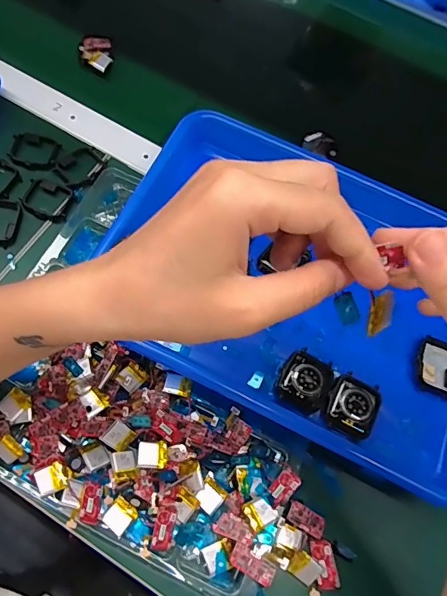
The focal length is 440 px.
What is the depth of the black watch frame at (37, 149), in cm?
43.0
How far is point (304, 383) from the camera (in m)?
0.335
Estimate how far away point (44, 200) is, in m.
0.407
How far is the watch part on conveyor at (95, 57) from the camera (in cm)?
48.6
